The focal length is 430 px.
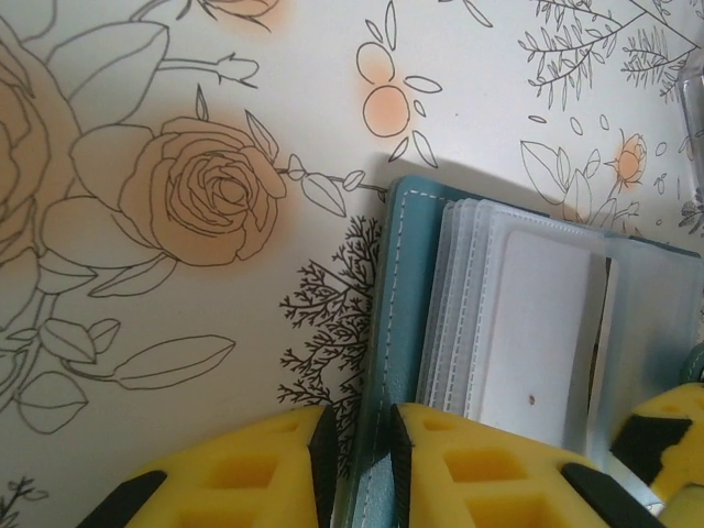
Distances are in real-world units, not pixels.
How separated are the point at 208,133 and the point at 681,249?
0.604 feet

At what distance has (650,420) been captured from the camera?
12.3cm

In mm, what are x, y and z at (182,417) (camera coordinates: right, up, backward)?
(-32, -28, -78)

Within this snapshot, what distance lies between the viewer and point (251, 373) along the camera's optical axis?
0.275 feet

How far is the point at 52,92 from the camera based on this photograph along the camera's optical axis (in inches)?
2.50

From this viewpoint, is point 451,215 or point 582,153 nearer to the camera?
point 451,215

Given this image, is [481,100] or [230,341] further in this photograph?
[481,100]

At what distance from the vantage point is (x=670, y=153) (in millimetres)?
163

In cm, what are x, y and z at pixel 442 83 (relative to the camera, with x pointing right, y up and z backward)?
(2.1, 4.4, -10.2)

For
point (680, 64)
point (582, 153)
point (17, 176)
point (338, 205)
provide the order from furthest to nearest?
point (680, 64) → point (582, 153) → point (338, 205) → point (17, 176)

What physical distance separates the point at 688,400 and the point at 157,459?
147mm

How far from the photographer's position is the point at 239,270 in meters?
0.081

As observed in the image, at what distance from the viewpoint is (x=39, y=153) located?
0.208ft

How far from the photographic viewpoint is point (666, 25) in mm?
153

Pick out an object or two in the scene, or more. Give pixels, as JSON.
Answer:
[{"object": "clear sleeve", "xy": [473, 319]}]

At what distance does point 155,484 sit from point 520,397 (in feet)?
0.258

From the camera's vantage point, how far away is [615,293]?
0.121 m
